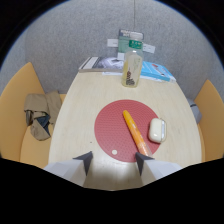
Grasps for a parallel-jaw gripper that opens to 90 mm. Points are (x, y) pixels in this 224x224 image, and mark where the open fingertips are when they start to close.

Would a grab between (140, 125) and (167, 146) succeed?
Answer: Yes

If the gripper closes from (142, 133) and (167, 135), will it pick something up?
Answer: Yes

